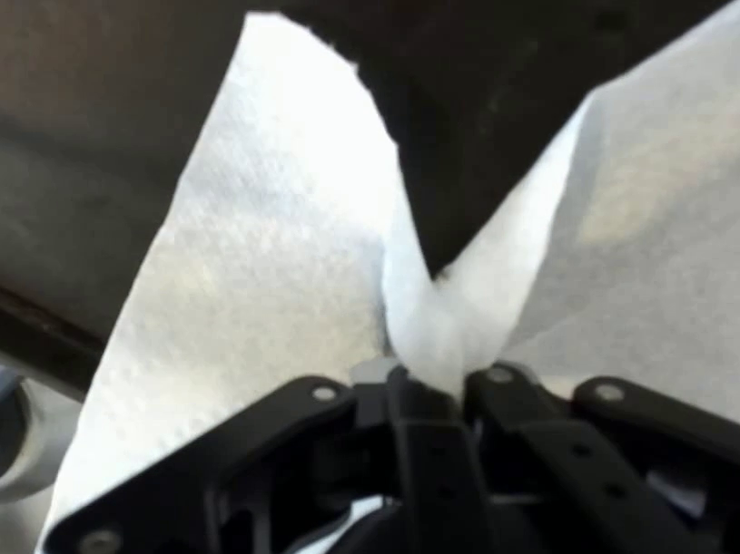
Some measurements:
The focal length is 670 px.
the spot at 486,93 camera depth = 149 millimetres
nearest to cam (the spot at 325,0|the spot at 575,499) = the spot at 575,499
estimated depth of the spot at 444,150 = 154 millimetres
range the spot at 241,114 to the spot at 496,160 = 58 millimetres
